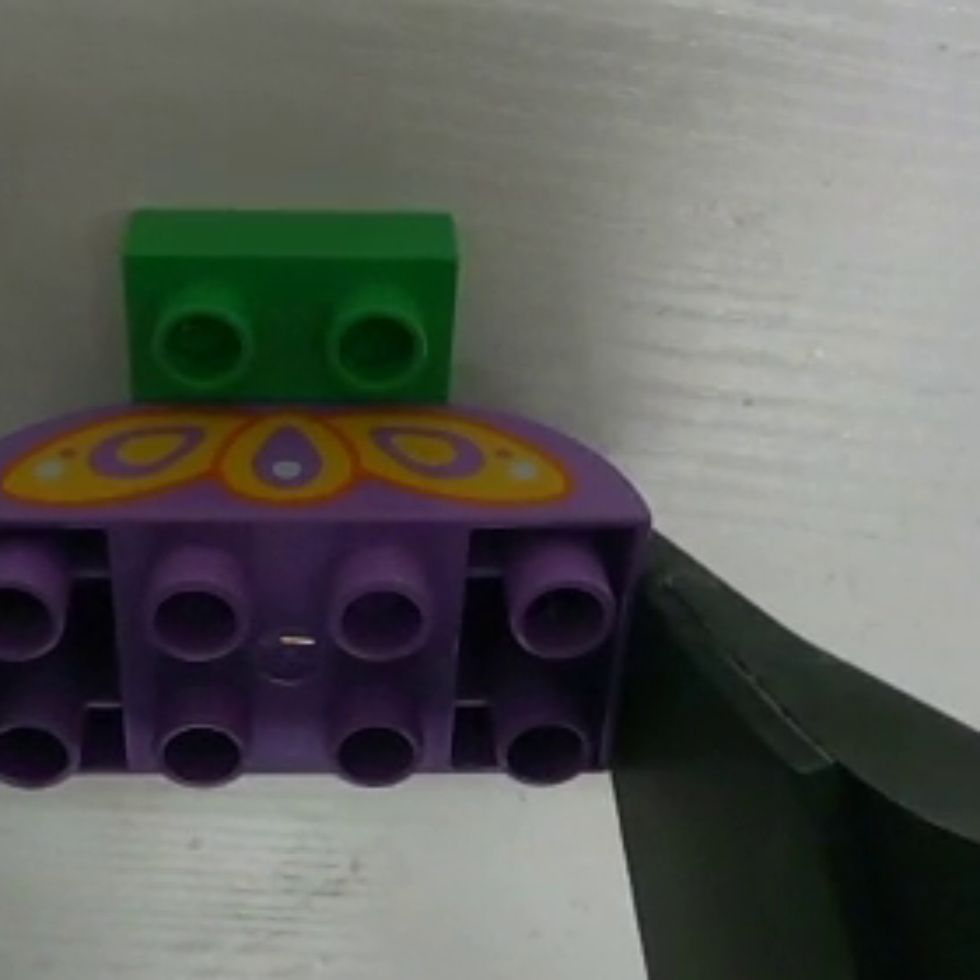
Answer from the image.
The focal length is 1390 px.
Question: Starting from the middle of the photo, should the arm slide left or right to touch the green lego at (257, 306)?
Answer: Left.

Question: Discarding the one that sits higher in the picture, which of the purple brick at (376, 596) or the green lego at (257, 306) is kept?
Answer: The purple brick.

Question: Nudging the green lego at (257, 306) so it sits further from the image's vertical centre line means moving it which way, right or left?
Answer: Left.

